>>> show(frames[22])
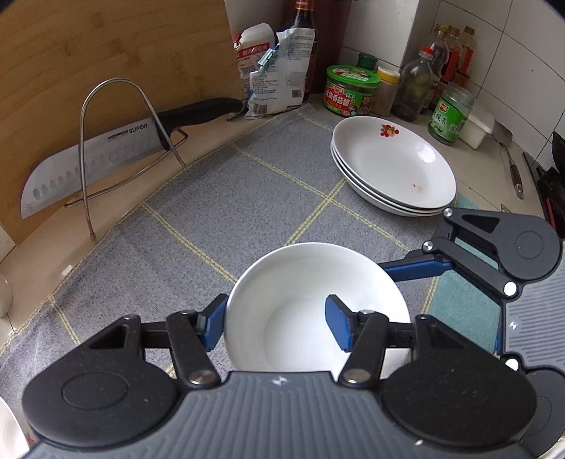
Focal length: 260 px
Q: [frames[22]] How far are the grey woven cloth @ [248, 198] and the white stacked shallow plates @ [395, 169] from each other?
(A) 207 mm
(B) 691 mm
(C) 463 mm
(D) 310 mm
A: A
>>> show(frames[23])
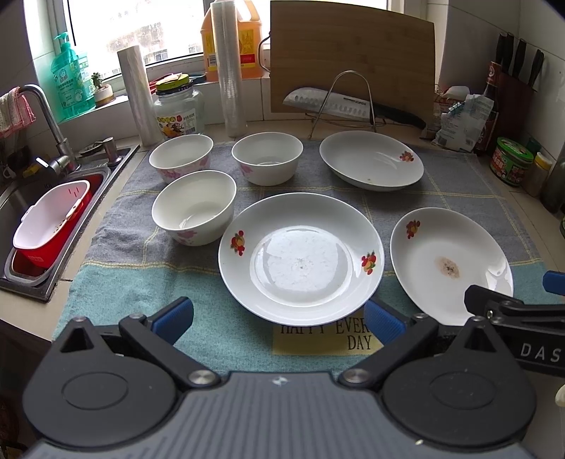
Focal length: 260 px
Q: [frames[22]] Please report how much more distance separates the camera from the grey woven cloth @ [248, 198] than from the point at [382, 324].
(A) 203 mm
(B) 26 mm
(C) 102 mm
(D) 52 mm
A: A
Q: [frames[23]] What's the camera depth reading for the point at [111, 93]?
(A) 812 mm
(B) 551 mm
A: B
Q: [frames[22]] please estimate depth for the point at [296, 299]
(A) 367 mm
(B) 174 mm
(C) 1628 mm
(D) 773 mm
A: B
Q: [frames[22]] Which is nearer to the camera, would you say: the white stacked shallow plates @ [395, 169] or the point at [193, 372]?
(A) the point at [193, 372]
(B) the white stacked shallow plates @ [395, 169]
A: A
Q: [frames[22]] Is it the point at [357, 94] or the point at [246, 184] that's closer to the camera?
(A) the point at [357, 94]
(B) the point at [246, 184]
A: B
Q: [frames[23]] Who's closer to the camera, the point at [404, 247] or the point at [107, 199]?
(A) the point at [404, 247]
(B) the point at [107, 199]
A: A
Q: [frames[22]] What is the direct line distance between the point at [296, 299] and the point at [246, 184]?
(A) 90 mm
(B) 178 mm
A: B
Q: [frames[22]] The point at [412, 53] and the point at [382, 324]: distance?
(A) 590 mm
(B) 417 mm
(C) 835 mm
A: A
